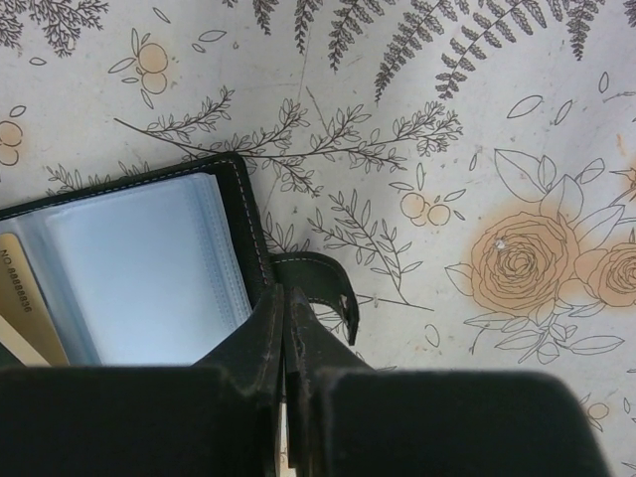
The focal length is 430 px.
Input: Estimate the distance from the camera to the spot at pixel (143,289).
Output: It's roughly 6.1 inches from the lens.
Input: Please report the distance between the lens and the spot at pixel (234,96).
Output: Close to 5.8 inches.
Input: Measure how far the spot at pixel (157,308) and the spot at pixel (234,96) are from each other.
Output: Estimated: 3.2 inches.
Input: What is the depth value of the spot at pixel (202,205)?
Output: 5.8 inches, roughly.
